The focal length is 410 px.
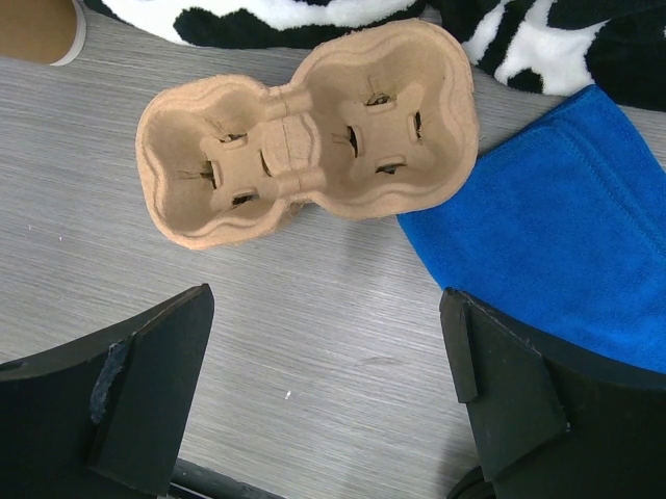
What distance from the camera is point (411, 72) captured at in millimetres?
248

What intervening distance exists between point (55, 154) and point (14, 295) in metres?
0.146

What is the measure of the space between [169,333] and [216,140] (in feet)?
0.708

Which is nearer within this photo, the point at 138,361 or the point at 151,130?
the point at 138,361

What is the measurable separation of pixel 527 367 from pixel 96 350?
0.091 meters

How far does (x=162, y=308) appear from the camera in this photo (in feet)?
0.381

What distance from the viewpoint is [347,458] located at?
33.7 cm

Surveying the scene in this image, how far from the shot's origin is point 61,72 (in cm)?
34.7

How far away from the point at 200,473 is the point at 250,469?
0.197 feet

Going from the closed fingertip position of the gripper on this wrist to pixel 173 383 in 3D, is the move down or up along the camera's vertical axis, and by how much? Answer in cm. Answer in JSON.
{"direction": "down", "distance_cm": 2.0}

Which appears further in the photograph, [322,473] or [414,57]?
[322,473]

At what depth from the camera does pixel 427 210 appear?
0.283 meters

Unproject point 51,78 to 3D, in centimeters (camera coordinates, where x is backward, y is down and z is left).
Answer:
(-35.0, -14.8, 24.6)

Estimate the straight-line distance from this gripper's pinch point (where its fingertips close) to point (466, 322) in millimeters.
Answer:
50

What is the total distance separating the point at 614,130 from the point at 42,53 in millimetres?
421

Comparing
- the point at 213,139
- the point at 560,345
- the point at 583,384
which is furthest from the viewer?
the point at 213,139

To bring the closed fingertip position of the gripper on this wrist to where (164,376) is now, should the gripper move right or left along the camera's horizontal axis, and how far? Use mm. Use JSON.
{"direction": "left", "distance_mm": 43}

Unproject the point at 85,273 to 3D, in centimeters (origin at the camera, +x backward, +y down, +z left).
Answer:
(-36.8, 2.3, 22.6)

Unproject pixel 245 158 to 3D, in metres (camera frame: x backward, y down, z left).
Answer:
(-0.296, -0.066, 0.065)

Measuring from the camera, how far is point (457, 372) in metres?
0.136

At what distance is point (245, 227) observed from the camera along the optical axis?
0.257m

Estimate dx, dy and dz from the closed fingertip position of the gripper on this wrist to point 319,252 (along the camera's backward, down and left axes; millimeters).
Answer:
(-170, -16, 9)

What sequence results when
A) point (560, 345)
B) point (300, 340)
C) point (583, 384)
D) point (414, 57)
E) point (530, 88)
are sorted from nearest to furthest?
point (583, 384)
point (560, 345)
point (414, 57)
point (530, 88)
point (300, 340)

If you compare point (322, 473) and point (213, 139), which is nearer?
point (213, 139)

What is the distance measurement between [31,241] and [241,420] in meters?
0.257

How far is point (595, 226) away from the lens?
0.264 metres

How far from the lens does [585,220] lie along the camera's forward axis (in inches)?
10.44
